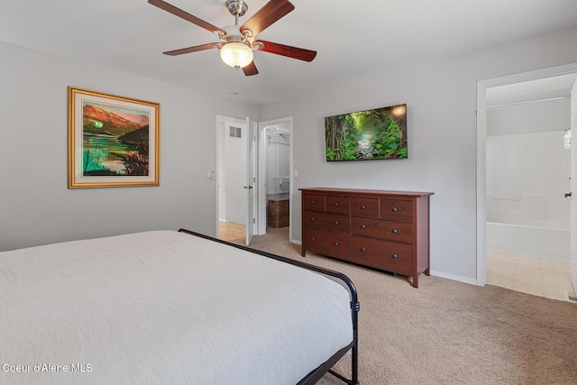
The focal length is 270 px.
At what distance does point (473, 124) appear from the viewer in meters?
2.88

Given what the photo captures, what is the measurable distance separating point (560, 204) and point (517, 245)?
88cm

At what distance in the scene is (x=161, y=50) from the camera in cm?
282

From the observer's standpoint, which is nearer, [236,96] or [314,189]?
[314,189]

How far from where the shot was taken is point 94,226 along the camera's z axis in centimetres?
319

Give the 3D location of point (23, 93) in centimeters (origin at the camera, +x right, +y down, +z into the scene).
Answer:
(-266, -100, 271)

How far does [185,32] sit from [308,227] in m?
2.67

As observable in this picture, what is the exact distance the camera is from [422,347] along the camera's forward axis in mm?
1842

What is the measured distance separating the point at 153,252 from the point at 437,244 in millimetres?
2963

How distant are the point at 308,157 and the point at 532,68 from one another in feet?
9.03

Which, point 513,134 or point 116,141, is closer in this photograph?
point 116,141

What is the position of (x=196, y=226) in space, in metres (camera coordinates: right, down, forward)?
(-1.42, 0.53, 4.14)

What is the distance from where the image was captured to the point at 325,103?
4.11 metres

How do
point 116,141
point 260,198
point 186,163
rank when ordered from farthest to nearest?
1. point 260,198
2. point 186,163
3. point 116,141

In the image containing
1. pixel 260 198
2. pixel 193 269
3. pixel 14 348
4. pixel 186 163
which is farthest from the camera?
pixel 260 198

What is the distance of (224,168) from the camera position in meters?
6.46

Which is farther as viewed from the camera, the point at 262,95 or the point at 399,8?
the point at 262,95

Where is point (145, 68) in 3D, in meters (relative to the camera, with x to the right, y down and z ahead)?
(-1.75, -1.51, 3.31)

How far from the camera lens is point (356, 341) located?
1.37 metres

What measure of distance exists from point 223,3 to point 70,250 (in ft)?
6.75

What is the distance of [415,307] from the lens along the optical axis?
94.9 inches

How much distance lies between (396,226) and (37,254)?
3.02 meters

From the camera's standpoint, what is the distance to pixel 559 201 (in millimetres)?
3994
